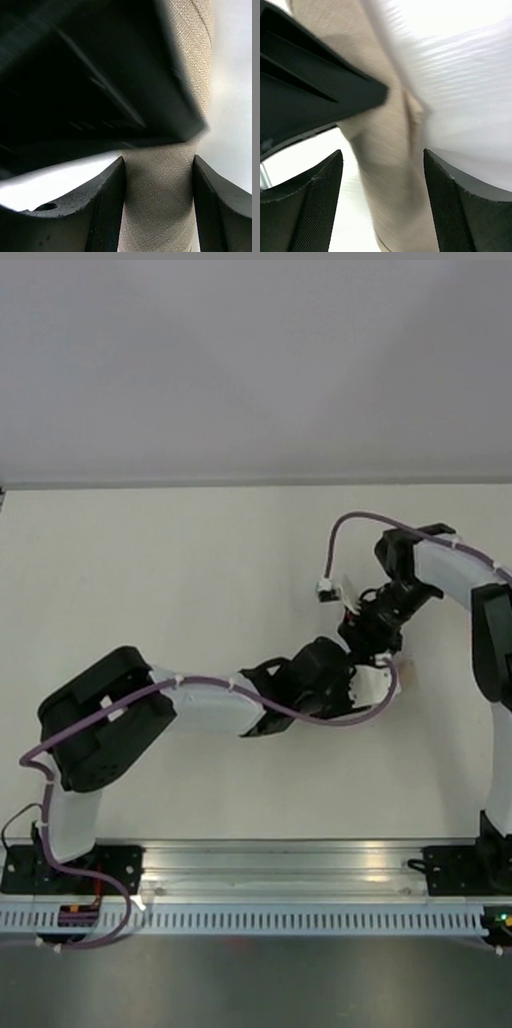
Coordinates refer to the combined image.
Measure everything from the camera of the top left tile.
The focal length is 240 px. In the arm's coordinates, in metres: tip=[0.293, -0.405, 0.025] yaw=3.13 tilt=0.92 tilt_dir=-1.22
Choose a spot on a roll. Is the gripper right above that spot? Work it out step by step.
Roll: pixel (158, 222)
Where the gripper would land: (157, 160)
Gap right in the image ~ 0.008 m
Gap up in the image ~ -0.031 m
Image right, in the arm's axes = (cos(yaw), sin(yaw)) = (cos(3.13), sin(3.13)) = (-1.000, 0.012)
Image up, in the arm's axes = (-sin(yaw), cos(yaw)) = (-0.012, -1.000)
Move = gap right * image right + gap up * image up = 0.008 * (-1.000, 0.012) + (-0.031) * (-0.012, -1.000) = (-0.008, 0.031) m
Goal = tip + move = (0.293, -0.405) + (-0.008, 0.031) = (0.285, -0.374) m
Distance to move = sqrt((-0.008)**2 + 0.031**2) = 0.032 m
Lined up (within 0.02 m)? 0.032 >= 0.02, so no
